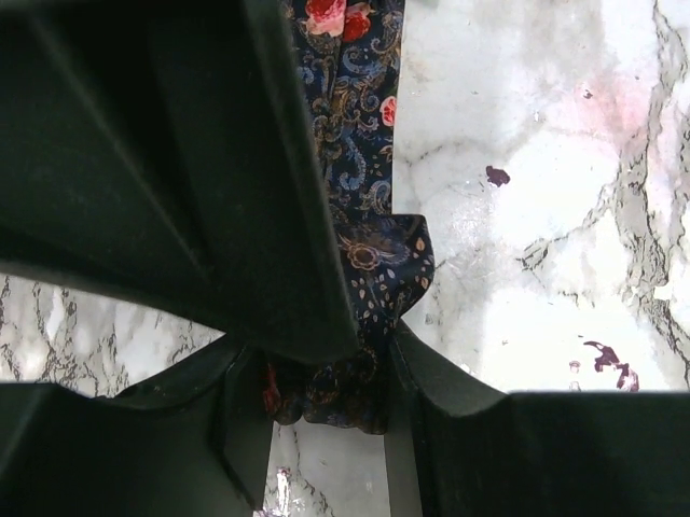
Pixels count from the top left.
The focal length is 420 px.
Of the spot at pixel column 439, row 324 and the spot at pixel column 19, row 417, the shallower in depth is the spot at pixel column 19, row 417.
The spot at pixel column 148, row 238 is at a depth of 6.2 centimeters.
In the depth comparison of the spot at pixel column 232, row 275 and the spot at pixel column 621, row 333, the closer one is the spot at pixel column 232, row 275.
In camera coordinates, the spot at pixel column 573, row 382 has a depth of 15.5 centimeters.
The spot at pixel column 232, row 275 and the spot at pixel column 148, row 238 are 1.4 centimeters apart.
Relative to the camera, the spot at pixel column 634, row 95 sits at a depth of 16.4 centimeters.
